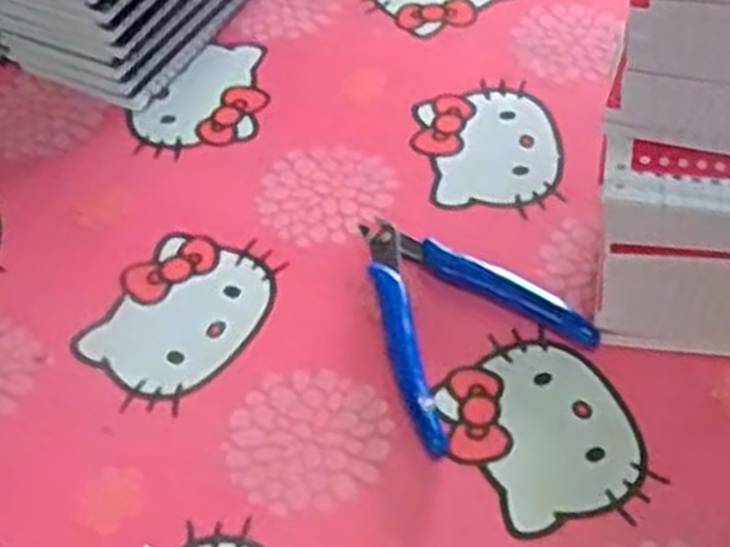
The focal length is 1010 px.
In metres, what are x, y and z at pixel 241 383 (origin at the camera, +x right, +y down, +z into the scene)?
(-0.049, 0.046, 0.452)

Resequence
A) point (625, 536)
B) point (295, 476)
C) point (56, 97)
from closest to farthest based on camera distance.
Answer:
point (625, 536) < point (295, 476) < point (56, 97)

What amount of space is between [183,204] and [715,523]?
0.290 meters

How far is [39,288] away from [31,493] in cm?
10.1

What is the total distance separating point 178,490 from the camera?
1.406ft

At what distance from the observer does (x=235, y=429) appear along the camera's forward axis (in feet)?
1.440

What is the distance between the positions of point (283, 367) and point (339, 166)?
0.114m

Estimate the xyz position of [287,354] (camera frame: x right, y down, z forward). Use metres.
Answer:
(-0.031, 0.034, 0.457)

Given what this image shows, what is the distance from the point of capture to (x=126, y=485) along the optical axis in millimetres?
434

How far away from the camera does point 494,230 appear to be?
47.6cm

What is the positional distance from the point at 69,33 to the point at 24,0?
33mm

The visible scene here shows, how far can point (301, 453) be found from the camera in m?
0.427

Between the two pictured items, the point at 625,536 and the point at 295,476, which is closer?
the point at 625,536

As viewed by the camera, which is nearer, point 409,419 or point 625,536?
point 625,536

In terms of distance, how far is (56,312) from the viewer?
489mm

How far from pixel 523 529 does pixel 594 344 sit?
8.5cm

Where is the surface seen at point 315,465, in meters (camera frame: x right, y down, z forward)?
(-0.017, 0.076, 0.423)

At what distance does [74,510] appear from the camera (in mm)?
432

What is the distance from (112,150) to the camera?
21.75 inches

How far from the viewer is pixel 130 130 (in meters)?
0.556

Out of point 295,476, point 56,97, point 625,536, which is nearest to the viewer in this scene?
point 625,536
